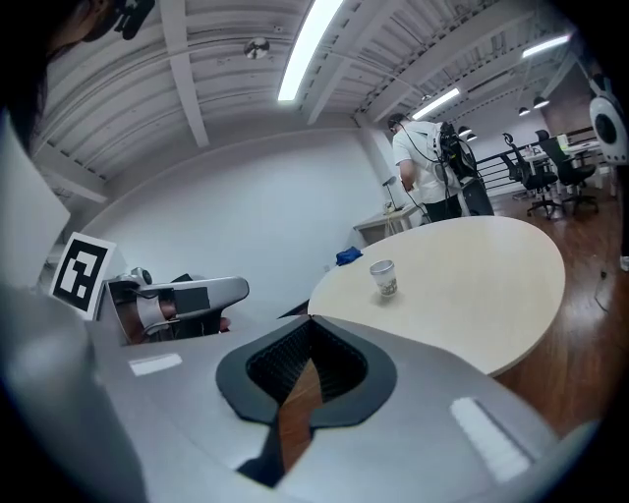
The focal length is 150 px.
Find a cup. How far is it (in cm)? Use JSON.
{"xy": [383, 278], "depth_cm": 37.9}
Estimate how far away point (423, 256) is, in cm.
50.1
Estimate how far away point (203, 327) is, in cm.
11.8
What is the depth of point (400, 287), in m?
0.411
